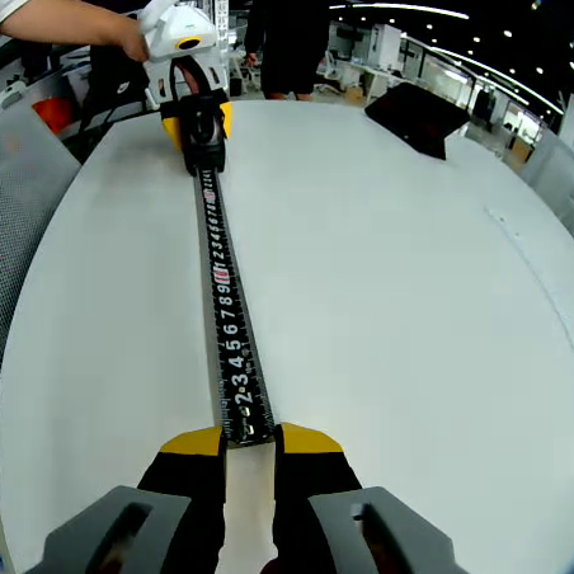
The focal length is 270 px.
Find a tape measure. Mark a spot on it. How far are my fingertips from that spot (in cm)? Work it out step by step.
Where the fingertips would meet: pixel (260, 414), depth ≈ 12.5 cm
Tape measure: pixel (249, 423), depth ≈ 11.6 cm
Forward = object depth − fingertip depth = 11.6 − 12.5 = -0.9 cm
Right of the fingertips ≈ -0.5 cm
Down from the fingertips ≈ 0.0 cm
Distance = √(forward² + right² + down²) = √((-0.9)² + (-0.5)² + 0.0²) = 1.0 cm
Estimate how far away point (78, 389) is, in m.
0.133
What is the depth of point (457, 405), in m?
0.128
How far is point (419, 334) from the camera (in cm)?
15.9
